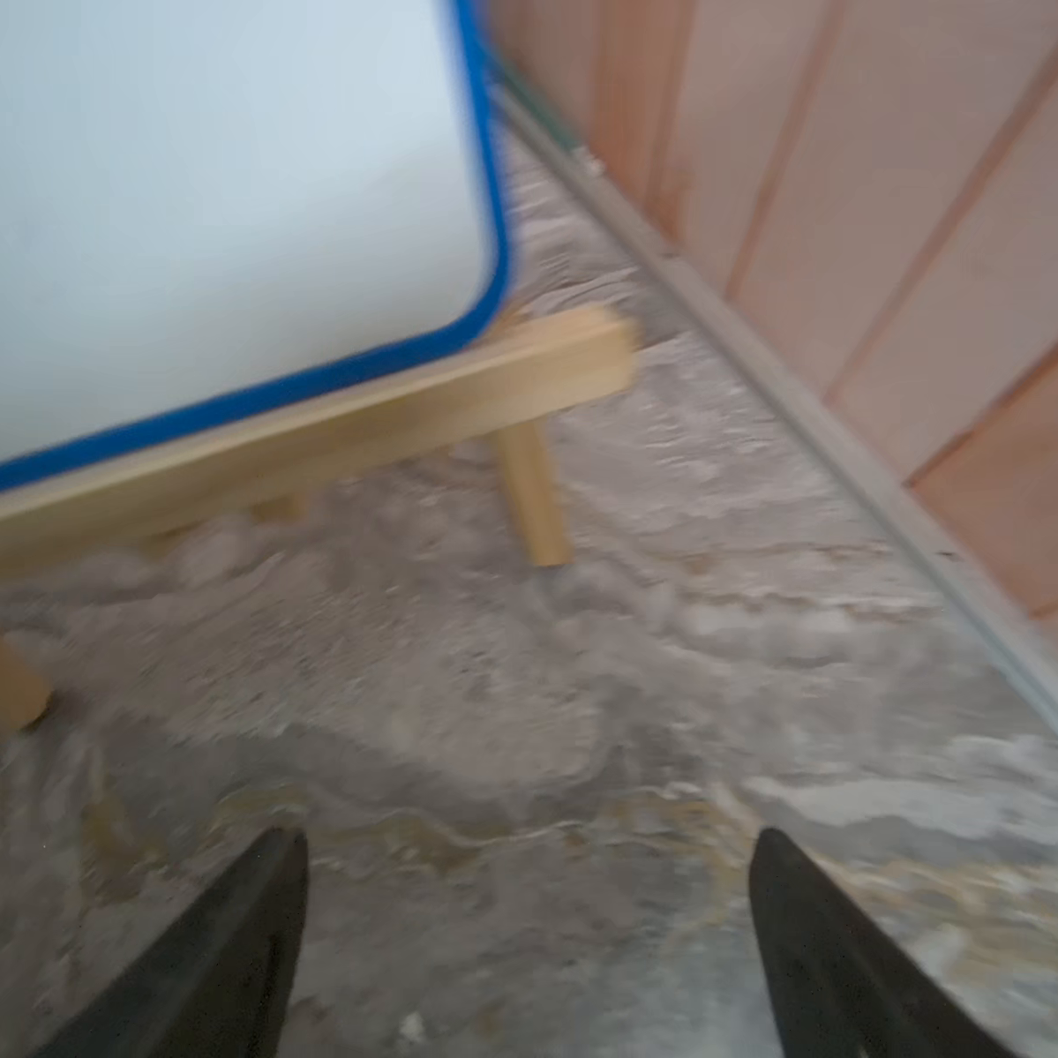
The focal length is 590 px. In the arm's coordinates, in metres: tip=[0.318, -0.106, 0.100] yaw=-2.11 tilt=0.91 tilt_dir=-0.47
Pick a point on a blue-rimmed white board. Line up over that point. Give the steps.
Blue-rimmed white board: pixel (81, 229)
Spot straight below the gripper: (560, 844)
Error right in the image ≈ -0.080 m
Error up in the image ≈ 0.095 m
Image right, in the arm's axes = (cos(yaw), sin(yaw)) = (cos(-2.11), sin(-2.11)) = (-0.513, -0.858)
Image up, in the arm's axes = (-sin(yaw), cos(yaw)) = (0.858, -0.513)
Move = error right * image right + error up * image up = -0.080 * (-0.513, -0.858) + 0.095 * (0.858, -0.513) = (0.123, 0.020) m
Goal = tip + move = (0.318, -0.106) + (0.123, 0.020) = (0.441, -0.086) m
Distance to move = sqrt(0.123^2 + 0.020^2) = 0.125 m
Lined up already (within 0.02 m)? 0.125 >= 0.02, so no
